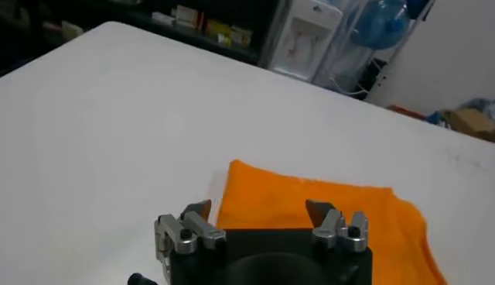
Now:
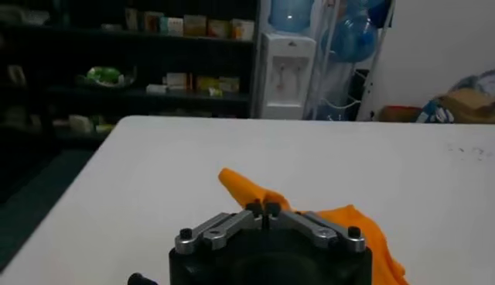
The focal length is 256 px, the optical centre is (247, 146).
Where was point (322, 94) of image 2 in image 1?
[333, 74]
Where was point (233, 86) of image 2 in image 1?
[244, 38]
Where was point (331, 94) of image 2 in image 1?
[341, 76]
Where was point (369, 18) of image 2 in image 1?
[405, 5]
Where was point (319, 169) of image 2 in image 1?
[305, 131]
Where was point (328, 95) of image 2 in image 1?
[338, 77]
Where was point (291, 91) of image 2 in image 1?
[303, 61]
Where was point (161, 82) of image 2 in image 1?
[169, 13]
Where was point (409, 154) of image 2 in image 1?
[403, 145]
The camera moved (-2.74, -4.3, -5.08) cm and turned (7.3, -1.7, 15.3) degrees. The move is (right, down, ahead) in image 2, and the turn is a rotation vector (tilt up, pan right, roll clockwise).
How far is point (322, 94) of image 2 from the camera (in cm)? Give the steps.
Same point in image 1: (333, 74)
Lens distortion: small
With the camera's turn undone = (333, 74) rotated by (-7.3, 1.7, -15.3) degrees = (321, 87)
Disparity in y = 87 − 94 = -7 px, too small to triangulate
Estimated depth ≈ 205.3 cm
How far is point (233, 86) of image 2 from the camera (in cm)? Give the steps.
Same point in image 1: (244, 38)
Lens distortion: small
With the camera's turn undone = (244, 38) rotated by (-7.3, 1.7, -15.3) degrees = (229, 78)
Disparity in y = 78 − 86 = -8 px, too small to triangulate
Estimated depth ≈ 183.2 cm
